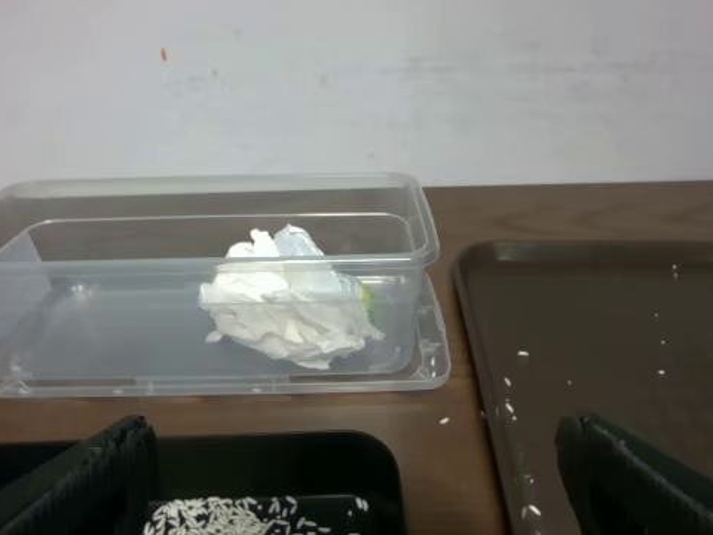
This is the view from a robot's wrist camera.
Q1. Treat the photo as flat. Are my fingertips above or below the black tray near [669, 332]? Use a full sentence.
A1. The fingertips appear below the black tray near [669, 332] in the photo.

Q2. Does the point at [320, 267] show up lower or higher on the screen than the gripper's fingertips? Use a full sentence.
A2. In the picture, the point at [320, 267] appears higher than the gripper's fingertips.

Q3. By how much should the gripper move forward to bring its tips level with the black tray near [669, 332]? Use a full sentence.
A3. Looking down the gripper's axis, the fingertips are behind the black tray near [669, 332] by 9.2 in.

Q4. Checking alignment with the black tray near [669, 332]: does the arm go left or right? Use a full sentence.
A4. For alignment with the black tray near [669, 332], the direction of travel is right.

